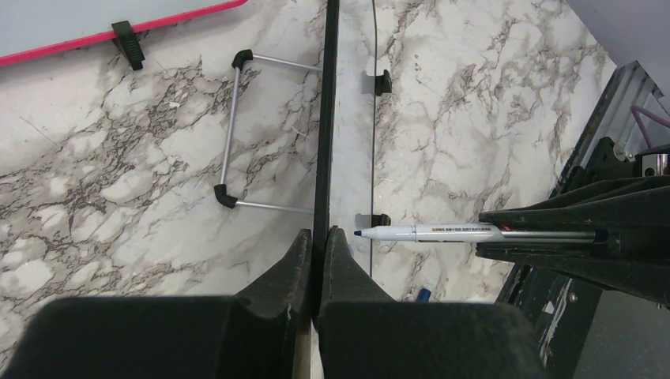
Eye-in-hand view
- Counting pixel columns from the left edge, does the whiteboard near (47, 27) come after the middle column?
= no
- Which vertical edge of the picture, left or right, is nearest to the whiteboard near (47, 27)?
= left
